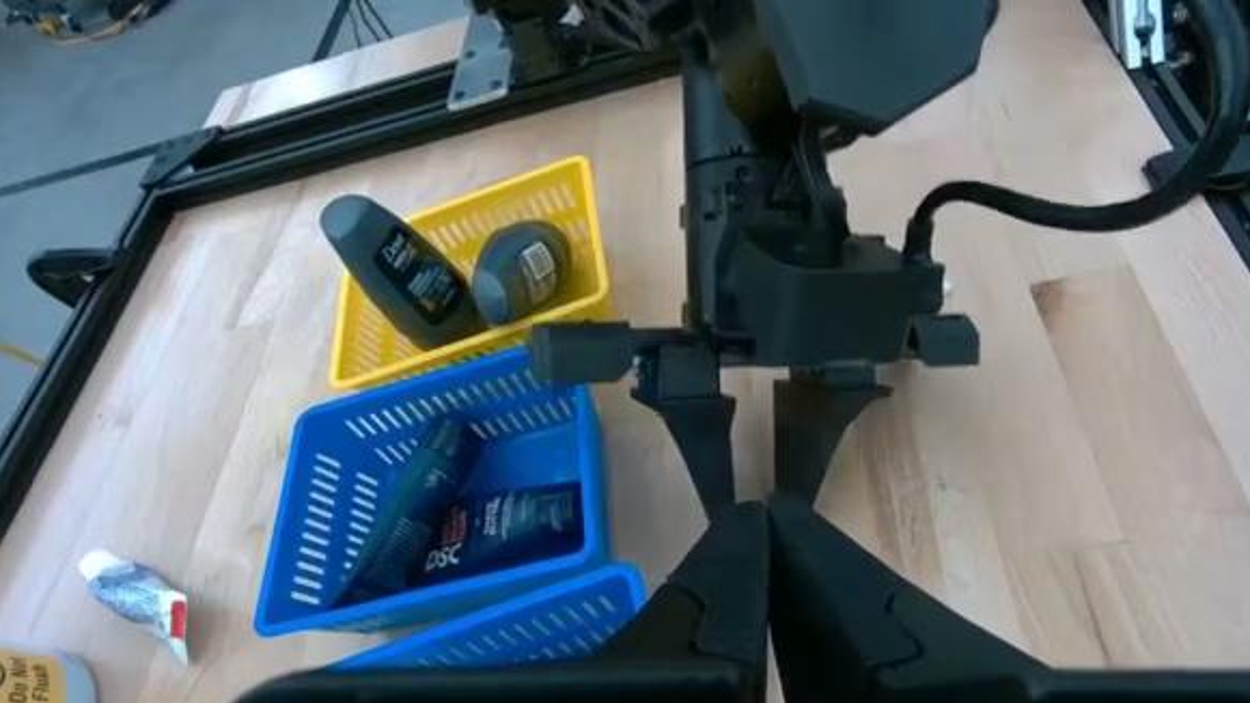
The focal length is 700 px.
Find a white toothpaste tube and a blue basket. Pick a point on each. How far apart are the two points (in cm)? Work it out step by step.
White toothpaste tube: pixel (130, 589), depth ≈ 36.0 cm
Blue basket: pixel (531, 417), depth ≈ 35.9 cm
Difference across the image ≈ 22.9 cm
Depth difference = 36.0 - 35.9 = 0.1 cm
Total distance = √(difference across the image² + depth difference²) = √(22.9² + 0.1²) = 22.9 cm
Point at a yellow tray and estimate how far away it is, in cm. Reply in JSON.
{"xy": [542, 203], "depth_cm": 40.0}
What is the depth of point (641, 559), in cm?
31.8
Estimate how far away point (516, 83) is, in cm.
52.0
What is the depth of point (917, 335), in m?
0.268
